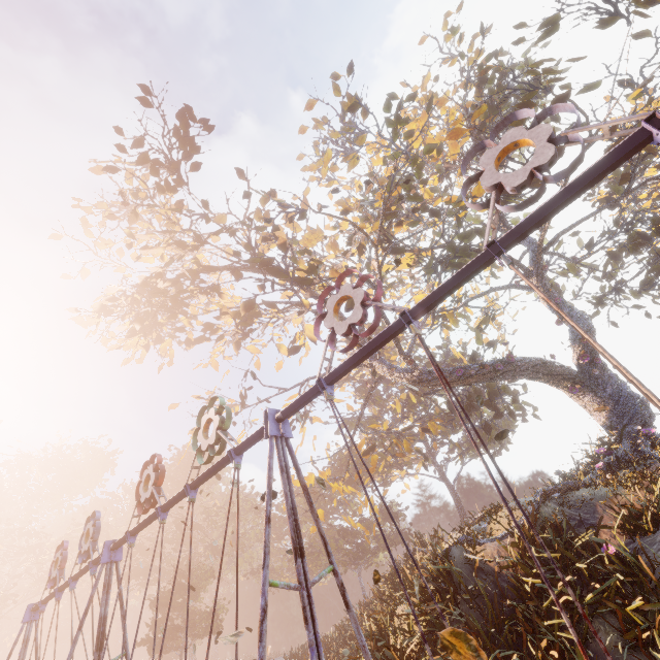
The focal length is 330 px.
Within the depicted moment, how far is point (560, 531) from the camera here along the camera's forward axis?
344 inches

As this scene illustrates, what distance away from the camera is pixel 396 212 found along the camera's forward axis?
16.5m

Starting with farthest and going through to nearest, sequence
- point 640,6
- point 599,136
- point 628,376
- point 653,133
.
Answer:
1. point 640,6
2. point 599,136
3. point 653,133
4. point 628,376

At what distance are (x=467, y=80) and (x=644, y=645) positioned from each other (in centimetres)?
2698

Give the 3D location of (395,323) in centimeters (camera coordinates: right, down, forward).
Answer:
(74, -8, 375)

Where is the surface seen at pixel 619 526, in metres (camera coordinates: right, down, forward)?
(8.00, 5.43, 9.12)

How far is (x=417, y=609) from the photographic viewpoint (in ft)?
32.6

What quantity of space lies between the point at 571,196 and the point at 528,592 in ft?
29.7

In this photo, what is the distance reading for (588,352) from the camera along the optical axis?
15.2m

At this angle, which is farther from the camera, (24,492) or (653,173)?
(24,492)

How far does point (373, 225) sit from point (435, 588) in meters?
14.1

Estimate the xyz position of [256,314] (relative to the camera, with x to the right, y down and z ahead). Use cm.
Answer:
(-449, -97, 2008)

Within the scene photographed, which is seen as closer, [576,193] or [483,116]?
[576,193]

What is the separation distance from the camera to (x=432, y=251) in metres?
17.3

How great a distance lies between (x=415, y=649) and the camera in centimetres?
881

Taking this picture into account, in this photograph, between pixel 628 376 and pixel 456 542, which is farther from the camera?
pixel 456 542

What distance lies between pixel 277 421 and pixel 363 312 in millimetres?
1977

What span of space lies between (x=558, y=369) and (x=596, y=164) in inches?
597

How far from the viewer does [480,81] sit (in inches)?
837

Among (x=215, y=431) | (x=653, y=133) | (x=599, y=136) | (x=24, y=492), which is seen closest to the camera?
(x=653, y=133)

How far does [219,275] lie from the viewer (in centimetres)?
1956

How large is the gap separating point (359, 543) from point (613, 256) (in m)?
36.3

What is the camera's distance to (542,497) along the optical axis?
425 inches
